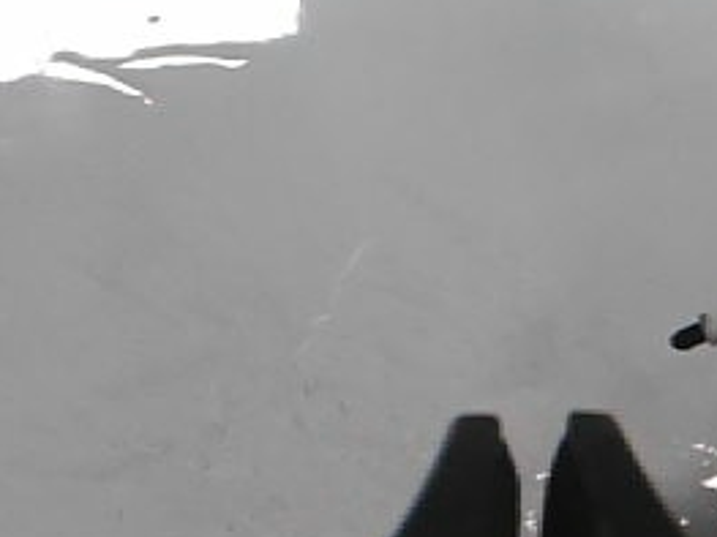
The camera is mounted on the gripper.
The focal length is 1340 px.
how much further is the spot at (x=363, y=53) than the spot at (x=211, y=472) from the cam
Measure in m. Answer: 0.048 m
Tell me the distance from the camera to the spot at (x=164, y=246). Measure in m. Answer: 0.293 m
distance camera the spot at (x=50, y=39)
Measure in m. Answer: 0.296 m
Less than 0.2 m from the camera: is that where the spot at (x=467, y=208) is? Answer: no
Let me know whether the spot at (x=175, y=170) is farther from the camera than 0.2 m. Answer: yes
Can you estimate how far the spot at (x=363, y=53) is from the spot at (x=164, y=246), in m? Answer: 0.074 m
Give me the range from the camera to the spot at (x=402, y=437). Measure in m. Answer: 0.304 m
